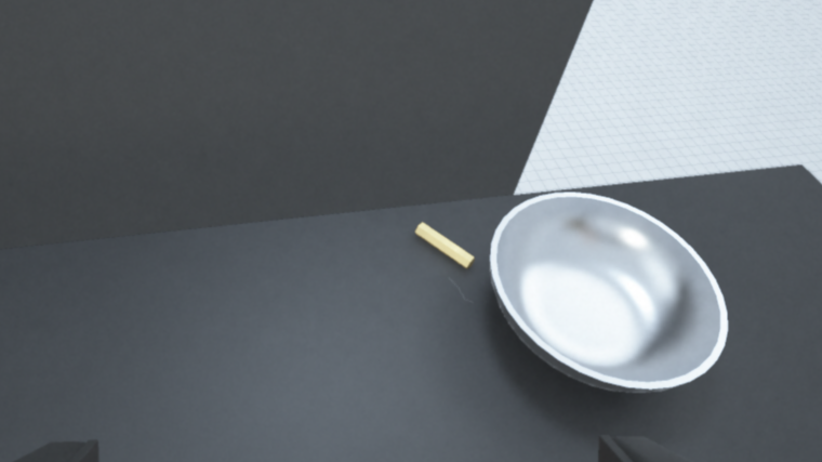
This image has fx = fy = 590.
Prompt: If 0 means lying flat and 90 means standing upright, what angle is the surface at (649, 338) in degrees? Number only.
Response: 29

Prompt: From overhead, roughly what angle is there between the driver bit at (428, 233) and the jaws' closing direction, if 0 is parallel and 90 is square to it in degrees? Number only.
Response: 41

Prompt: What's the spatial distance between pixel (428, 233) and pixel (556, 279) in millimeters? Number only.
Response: 77

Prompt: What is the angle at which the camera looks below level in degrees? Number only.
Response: 49

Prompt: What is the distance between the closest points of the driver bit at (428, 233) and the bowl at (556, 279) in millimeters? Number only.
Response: 17

